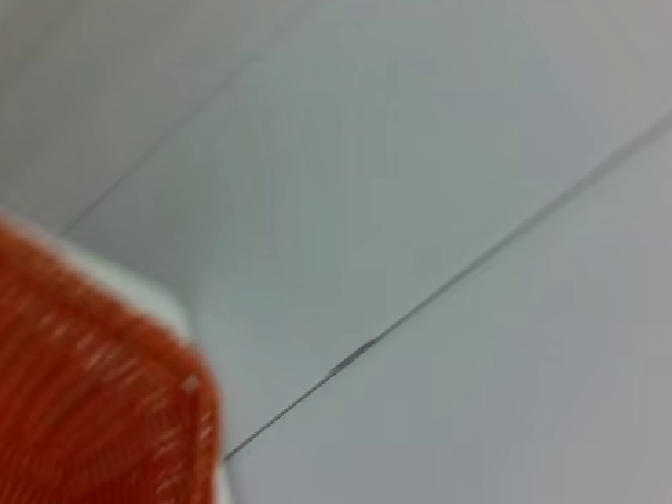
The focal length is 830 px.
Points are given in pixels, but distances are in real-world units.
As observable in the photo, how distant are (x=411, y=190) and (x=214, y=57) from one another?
21.0 centimetres

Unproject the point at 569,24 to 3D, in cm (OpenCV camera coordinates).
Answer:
(16.7, -16.3, 59.5)

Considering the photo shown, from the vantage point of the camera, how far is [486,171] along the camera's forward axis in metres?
0.620

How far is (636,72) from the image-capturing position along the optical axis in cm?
57.8

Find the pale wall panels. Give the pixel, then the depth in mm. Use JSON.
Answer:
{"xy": [481, 121], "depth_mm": 621}

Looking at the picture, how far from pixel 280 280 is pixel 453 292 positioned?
14.8 centimetres

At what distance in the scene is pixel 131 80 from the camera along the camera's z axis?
2.419 ft

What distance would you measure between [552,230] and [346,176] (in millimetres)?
167

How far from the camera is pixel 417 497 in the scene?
24.83 inches

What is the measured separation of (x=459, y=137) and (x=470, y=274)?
0.104 m

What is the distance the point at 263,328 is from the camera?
0.693 meters

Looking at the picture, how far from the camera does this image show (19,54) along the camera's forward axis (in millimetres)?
754

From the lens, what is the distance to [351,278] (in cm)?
66.2

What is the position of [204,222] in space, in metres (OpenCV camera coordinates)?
(-0.112, -0.025, 0.715)

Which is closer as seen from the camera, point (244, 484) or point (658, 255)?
point (658, 255)

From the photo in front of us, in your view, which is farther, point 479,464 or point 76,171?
point 76,171

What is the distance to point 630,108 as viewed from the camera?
58.0cm
